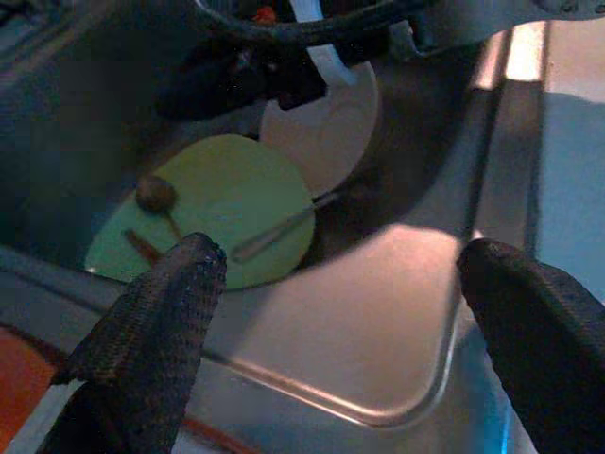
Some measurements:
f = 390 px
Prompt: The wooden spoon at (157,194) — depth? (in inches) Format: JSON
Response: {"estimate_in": 15.9}

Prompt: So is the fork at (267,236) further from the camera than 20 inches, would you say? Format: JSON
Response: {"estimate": false}

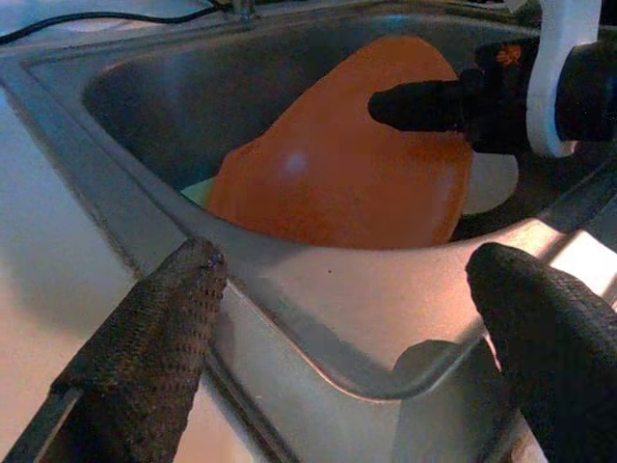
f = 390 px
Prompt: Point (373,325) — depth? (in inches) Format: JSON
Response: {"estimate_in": 4.5}

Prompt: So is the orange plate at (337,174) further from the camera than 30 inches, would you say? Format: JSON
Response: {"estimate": false}

